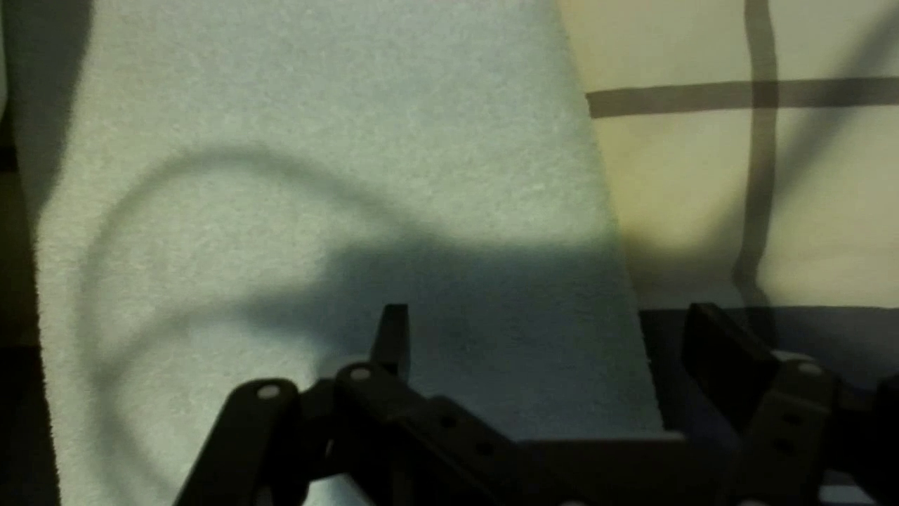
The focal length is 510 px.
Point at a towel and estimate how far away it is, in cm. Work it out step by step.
Position in the image: (304, 162)
Edges: (37, 259), (603, 179)
Size in the image = √((603 − 37)² + (259 − 179)²) = 572 px
Physical size ≈ 20.1 cm
Depth = focal length × physical size / size in the image = 510 × 20.1 / 572 = 17.9 cm
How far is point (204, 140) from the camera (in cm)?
17.9
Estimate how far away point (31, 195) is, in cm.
18.6
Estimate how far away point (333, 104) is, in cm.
17.5
